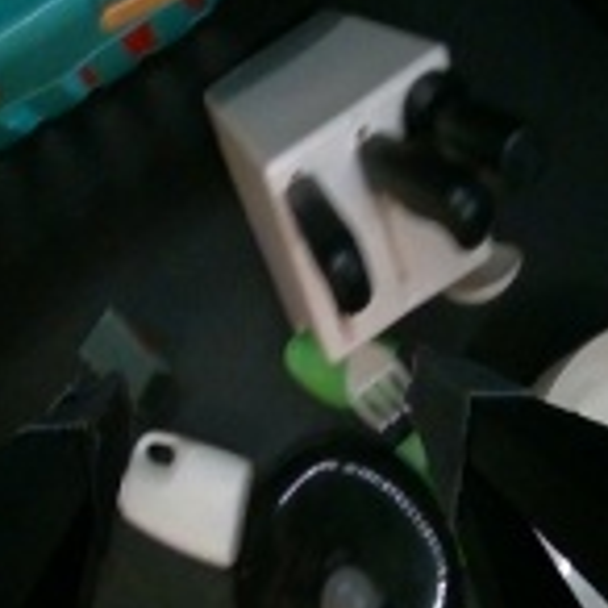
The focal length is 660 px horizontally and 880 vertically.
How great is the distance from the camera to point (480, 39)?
14.39 inches

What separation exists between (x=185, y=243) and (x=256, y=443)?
0.089 meters

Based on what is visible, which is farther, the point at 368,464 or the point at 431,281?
the point at 368,464

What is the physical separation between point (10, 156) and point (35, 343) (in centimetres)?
8.2

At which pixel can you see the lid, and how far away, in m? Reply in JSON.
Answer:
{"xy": [360, 601], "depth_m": 0.300}

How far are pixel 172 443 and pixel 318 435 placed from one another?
7.5cm

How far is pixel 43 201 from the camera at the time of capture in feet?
1.157

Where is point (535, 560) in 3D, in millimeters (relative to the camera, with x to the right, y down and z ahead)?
(41, 34, 119)

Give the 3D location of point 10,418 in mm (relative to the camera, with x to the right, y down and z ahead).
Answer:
(-158, 46, 339)

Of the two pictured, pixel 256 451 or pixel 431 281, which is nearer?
pixel 431 281

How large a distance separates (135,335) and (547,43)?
0.815ft

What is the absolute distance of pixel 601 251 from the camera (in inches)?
13.90

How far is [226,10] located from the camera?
36.7 centimetres

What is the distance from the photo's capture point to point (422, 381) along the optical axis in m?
0.141

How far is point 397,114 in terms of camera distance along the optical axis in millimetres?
255

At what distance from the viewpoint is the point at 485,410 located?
4.58 inches

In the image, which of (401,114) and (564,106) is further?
(564,106)

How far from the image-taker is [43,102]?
0.312 metres
